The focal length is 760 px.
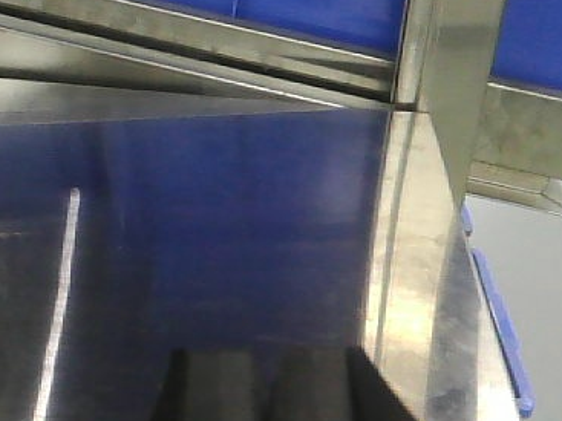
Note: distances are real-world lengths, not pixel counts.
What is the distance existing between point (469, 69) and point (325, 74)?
4.28 inches

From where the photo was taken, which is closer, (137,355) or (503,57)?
(137,355)

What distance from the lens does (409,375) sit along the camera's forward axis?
12.14 inches

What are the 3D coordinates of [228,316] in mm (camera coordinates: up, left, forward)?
(-47, 23, 334)

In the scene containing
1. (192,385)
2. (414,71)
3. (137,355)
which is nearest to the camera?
(192,385)

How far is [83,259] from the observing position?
14.26 inches

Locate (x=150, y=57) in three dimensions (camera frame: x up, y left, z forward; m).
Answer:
(0.118, 0.100, 0.579)

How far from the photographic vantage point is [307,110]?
56.0cm

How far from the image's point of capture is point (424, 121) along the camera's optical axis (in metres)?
0.547

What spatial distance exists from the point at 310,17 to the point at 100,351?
35.6 centimetres

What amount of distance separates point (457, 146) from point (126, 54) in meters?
0.259

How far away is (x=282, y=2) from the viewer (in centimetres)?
57.7

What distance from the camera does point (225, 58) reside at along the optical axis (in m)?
0.584

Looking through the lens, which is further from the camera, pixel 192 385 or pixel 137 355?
pixel 137 355

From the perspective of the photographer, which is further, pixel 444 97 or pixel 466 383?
pixel 444 97

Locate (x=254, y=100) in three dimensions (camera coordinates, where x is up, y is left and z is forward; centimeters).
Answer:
(8.4, 2.0, 57.6)

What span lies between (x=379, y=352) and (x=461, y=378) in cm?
3.5

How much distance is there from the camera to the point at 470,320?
1.121 feet

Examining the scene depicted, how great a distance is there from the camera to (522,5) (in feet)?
1.890

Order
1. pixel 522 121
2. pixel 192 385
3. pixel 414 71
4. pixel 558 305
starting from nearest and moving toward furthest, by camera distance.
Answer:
pixel 192 385 → pixel 414 71 → pixel 522 121 → pixel 558 305

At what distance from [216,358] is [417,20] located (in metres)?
0.459

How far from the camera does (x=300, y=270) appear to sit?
14.56 inches

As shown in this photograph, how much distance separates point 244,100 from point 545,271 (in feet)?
4.440
